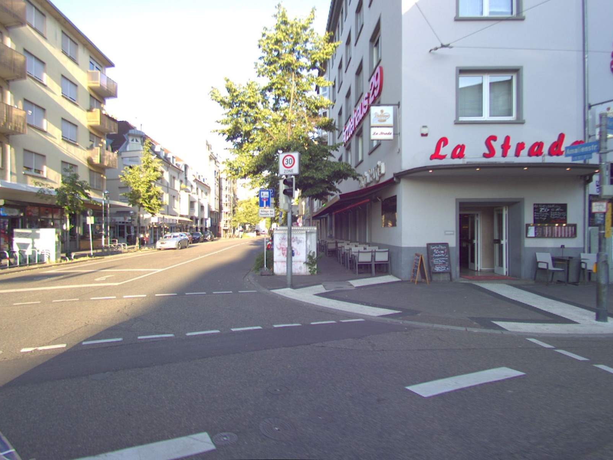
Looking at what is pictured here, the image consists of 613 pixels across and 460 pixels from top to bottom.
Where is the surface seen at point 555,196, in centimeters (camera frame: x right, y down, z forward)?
(747, -97, 1209)

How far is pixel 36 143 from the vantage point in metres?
23.6

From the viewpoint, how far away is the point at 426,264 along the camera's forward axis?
11.0 metres

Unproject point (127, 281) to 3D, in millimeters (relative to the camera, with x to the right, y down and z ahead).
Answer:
(-5678, 1586, 11741)

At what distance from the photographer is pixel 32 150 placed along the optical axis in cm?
2321

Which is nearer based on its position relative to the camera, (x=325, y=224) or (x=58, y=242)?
(x=58, y=242)

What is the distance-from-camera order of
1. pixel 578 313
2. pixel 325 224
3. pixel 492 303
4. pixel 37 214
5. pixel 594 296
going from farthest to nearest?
1. pixel 325 224
2. pixel 37 214
3. pixel 594 296
4. pixel 492 303
5. pixel 578 313

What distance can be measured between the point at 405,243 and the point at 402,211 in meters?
0.97

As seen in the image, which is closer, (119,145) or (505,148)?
(505,148)

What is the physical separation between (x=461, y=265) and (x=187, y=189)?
51.4 metres

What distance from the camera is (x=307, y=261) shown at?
13265mm

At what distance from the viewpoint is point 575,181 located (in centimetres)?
1211

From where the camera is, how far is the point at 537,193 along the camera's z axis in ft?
39.7

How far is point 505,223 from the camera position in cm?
1411

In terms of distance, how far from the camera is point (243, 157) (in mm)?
15982

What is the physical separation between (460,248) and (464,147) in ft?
9.83

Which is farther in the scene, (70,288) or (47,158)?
(47,158)

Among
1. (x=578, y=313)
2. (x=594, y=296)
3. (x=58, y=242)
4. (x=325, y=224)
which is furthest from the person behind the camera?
(x=325, y=224)

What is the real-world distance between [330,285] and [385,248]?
3.45m

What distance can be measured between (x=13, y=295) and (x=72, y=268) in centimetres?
795

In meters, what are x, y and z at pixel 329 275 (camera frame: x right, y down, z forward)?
(0.79, 1.58, 13.68)

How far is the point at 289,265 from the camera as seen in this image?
13.2m

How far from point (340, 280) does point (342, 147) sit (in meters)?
5.07
